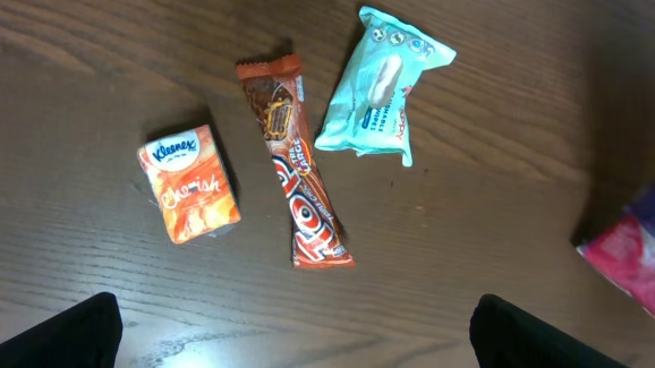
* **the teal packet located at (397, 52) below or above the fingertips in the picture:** Above
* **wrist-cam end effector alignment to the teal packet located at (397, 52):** Right 7.8 cm, then up 3.9 cm
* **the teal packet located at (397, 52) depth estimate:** 28.3 cm
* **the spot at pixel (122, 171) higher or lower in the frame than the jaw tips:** Higher
